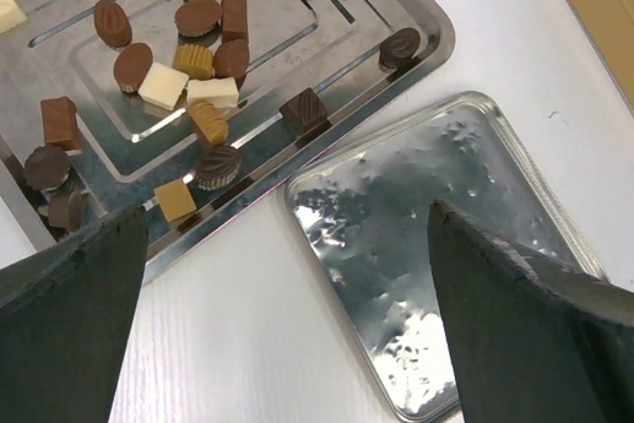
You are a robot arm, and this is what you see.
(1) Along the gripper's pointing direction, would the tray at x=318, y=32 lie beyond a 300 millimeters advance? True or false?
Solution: false
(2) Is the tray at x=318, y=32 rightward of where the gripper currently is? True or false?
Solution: true
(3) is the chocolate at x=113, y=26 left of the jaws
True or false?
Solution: true
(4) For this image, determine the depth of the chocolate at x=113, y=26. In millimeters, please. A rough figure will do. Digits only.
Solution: 383
